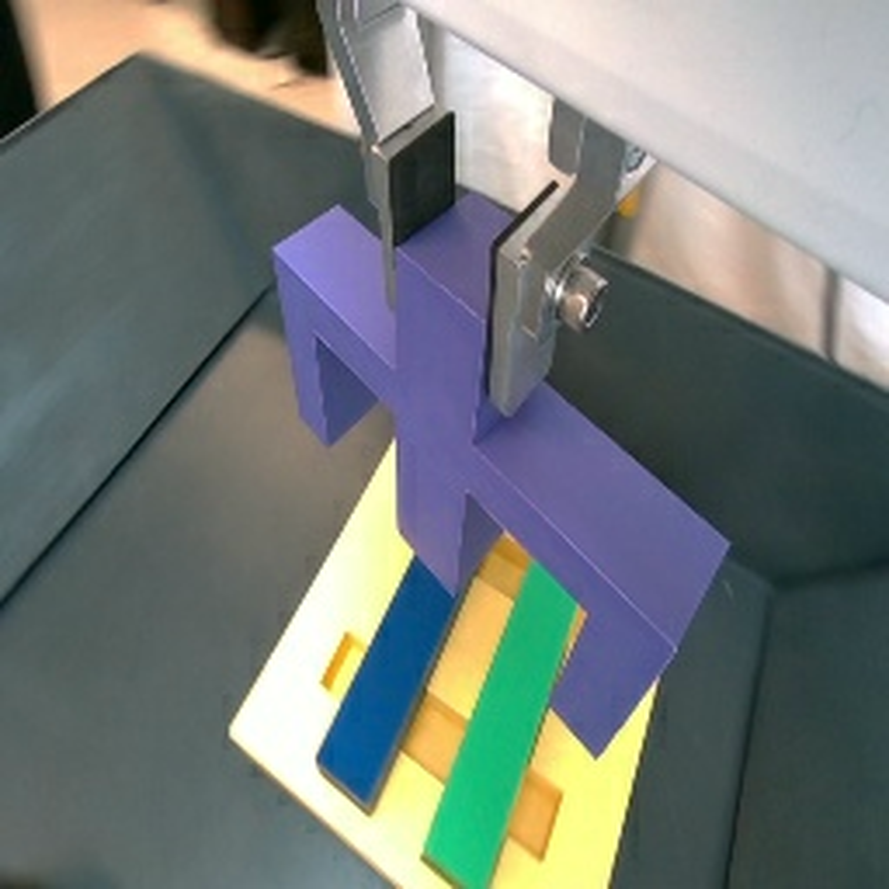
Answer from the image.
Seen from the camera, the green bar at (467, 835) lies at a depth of 291 millimeters.
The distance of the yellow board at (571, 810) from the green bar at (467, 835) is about 70 millimeters.
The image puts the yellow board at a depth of 320 millimeters.
